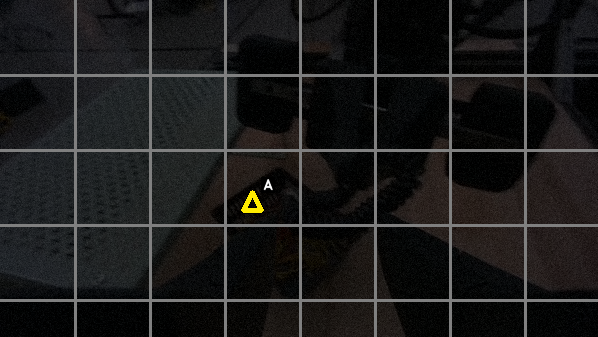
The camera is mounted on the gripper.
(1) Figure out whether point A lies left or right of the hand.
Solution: left
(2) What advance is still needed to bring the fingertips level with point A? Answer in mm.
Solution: 287
